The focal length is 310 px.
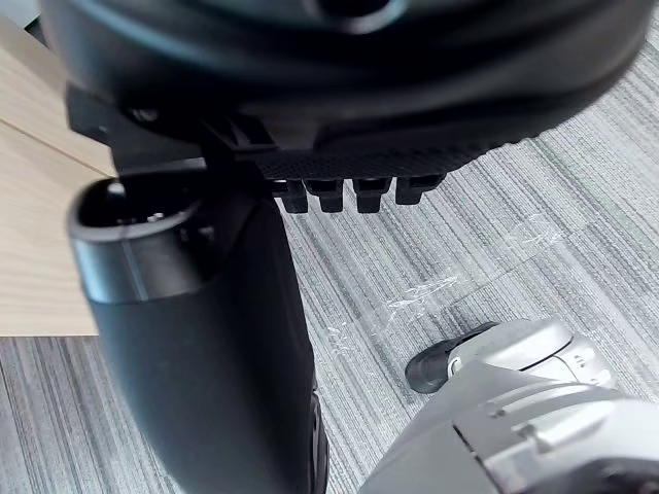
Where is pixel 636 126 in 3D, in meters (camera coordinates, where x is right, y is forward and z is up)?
(0.559, 0.568, 0.232)

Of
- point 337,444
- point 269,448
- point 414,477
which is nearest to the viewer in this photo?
point 269,448

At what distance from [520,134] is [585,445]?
10.7 centimetres

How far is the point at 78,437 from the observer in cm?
67.2

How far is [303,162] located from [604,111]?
77.8 cm

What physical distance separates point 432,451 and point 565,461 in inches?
1.60

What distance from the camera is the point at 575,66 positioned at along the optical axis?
45 mm

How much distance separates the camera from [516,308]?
21.64 inches

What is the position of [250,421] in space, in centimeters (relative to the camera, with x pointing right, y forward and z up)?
(-1.5, 5.4, -3.0)

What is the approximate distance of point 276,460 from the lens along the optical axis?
0.06 metres

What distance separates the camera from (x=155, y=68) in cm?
4.0

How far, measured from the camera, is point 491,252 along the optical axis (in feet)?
1.90

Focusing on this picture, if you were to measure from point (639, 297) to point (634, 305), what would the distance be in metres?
0.01

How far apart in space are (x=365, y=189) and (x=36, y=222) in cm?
51.4

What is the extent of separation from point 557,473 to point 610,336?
0.57 m

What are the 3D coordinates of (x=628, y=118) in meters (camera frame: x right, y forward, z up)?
(0.548, 0.574, 0.247)

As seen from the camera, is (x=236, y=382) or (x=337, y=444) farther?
(x=337, y=444)

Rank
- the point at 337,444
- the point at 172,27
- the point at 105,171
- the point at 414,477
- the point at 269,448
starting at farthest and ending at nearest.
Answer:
the point at 105,171
the point at 337,444
the point at 414,477
the point at 269,448
the point at 172,27

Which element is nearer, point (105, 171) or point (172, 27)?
point (172, 27)

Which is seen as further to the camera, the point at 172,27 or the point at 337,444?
the point at 337,444

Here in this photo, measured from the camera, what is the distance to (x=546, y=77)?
4.6 centimetres

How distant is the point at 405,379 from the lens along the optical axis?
1.867 ft

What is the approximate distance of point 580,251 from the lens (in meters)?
0.55
